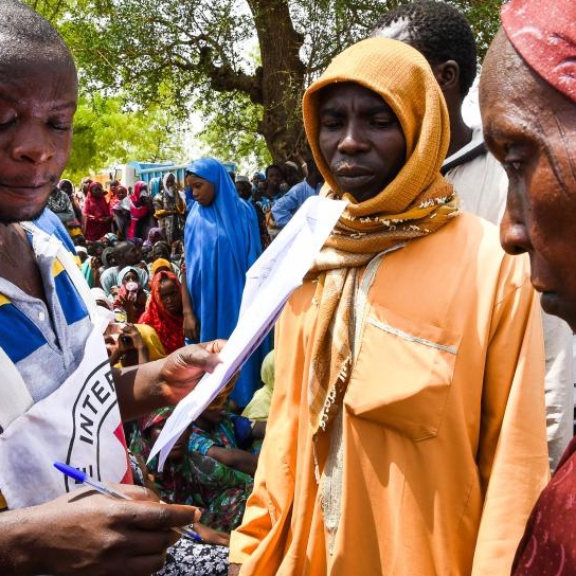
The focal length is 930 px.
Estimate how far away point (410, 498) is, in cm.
96.9
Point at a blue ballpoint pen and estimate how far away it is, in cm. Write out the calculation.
Position in the image: (113, 493)
Edges: (55, 463), (204, 541)
Span in the image = sqrt((204 - 55)^2 + (541 - 463)^2) = 168 px
Real span ≈ 14.2 cm
Distance from the camera = focal length * real span / span in the image = 930 * 14.2 / 168 = 78.6 cm
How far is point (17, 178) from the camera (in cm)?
84.5
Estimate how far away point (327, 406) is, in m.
1.010
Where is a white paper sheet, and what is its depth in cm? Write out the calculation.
Position in the image: (258, 307)
Edges: (159, 468), (328, 199)
Span in the image = sqrt((328 - 159)^2 + (468 - 199)^2) = 318 px
Real span ≈ 29.9 cm
Distance from the camera = focal length * real span / span in the image = 930 * 29.9 / 318 = 87.4 cm
